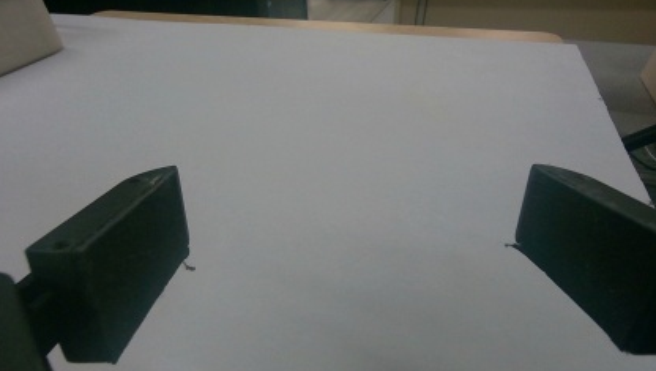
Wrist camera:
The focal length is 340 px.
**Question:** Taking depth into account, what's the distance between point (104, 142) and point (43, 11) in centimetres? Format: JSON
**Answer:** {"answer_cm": 28.3}

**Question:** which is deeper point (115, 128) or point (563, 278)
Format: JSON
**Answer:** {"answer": "point (115, 128)"}

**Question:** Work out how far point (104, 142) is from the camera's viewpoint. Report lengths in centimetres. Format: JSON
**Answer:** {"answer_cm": 26.5}

